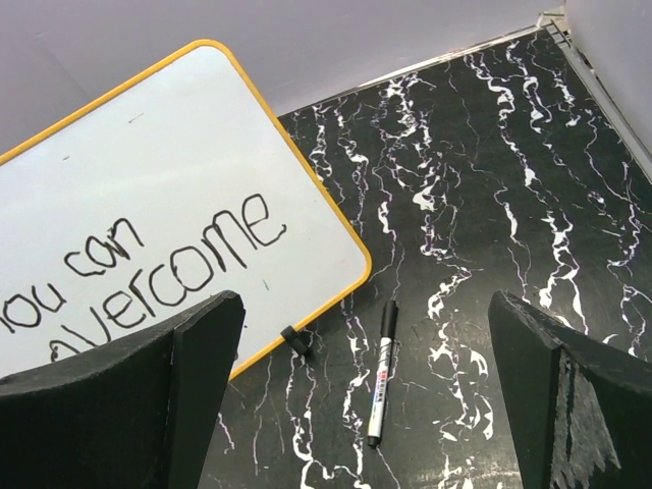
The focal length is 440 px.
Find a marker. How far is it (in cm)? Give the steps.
Location: (390, 310)
Endpoints: (373, 447), (391, 301)
Size in the image = √((391 − 373)² + (447 − 301)²) = 147 px
Actual size ≈ 14.0 cm
Distance from the camera = focal length × actual size ÷ size in the image = 440 × 14.0 ÷ 147 = 41.9 cm
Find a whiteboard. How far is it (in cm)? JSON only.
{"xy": [159, 206], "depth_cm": 40.6}
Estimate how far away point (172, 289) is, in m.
0.415
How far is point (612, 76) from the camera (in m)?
0.550
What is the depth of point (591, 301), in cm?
40.1
